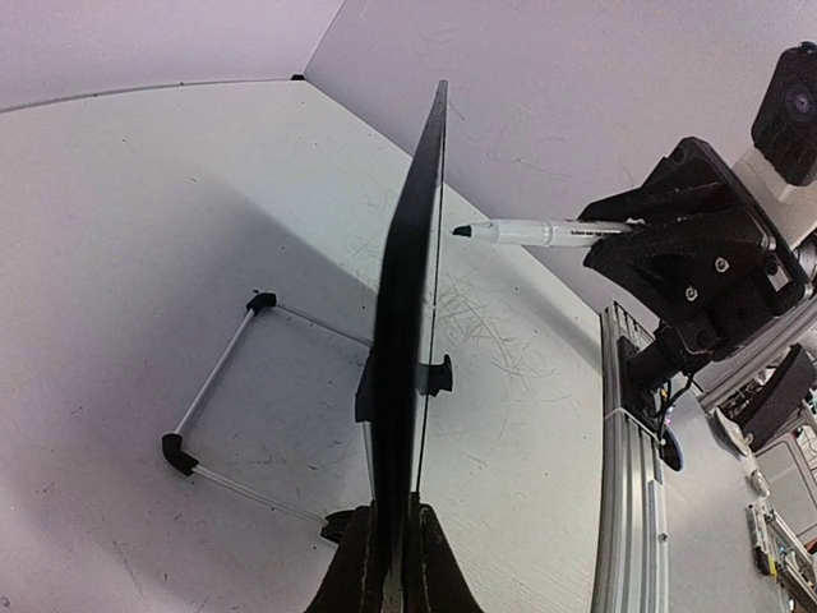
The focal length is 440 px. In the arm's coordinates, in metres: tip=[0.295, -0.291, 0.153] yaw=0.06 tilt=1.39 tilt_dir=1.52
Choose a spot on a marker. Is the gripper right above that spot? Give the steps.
Marker: at (545, 233)
Where the gripper would land: (248, 606)
Offset right in the image ≈ 0.028 m
Offset up in the image ≈ 0.083 m
Image right, in the arm's axes = (cos(yaw), sin(yaw)) = (cos(0.06), sin(0.06)) = (0.998, 0.060)
Image up, in the arm's axes = (-sin(yaw), cos(yaw)) = (-0.060, 0.998)
Move = offset right * image right + offset up * image up = 0.028 * (0.998, 0.060) + 0.083 * (-0.060, 0.998) = (0.023, 0.085) m
New position = tip + move = (0.295, -0.291) + (0.023, 0.085) = (0.318, -0.206) m
Length of the move = sqrt(0.023^2 + 0.085^2) = 0.088 m
Lined up (within 0.02 m)? 0.088 >= 0.02, so no
